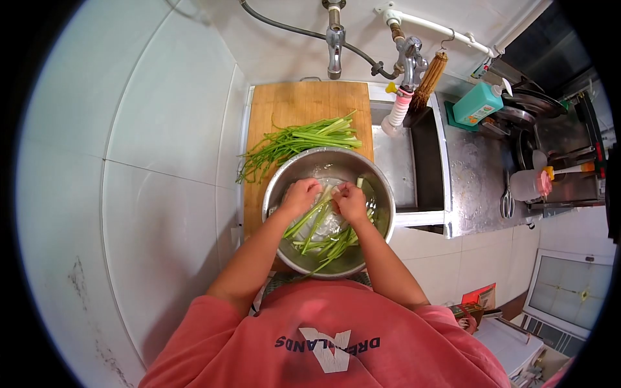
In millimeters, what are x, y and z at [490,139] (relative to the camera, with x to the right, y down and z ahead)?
(692, -221, 562)

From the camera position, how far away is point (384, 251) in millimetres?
353

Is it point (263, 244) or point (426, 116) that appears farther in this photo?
point (426, 116)

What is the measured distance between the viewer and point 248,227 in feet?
1.726

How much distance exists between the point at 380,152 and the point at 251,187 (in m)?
0.512

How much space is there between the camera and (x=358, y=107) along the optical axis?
54.2 centimetres

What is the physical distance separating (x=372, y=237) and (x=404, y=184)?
1.446 ft

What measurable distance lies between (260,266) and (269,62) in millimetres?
537

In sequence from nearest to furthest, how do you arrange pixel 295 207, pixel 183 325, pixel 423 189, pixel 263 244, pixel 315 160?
pixel 183 325, pixel 263 244, pixel 295 207, pixel 315 160, pixel 423 189

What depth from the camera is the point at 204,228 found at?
368 mm

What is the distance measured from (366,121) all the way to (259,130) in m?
0.311

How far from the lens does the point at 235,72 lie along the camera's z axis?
0.455 meters

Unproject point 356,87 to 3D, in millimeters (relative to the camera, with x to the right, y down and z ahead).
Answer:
(111, -329, 544)

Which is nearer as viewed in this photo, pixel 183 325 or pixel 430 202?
pixel 183 325

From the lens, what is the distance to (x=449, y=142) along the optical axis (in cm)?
55.9

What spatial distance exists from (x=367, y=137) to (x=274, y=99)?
0.983 ft

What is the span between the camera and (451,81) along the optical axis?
1.635 feet

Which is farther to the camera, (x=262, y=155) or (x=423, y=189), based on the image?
(x=423, y=189)

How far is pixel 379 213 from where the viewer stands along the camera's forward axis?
0.481m

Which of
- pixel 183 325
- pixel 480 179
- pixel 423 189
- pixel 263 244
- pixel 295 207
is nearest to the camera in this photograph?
pixel 183 325

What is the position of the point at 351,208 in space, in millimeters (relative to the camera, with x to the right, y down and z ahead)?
(68, 30, 423)

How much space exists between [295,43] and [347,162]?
13.66 inches

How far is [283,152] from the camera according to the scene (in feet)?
1.630
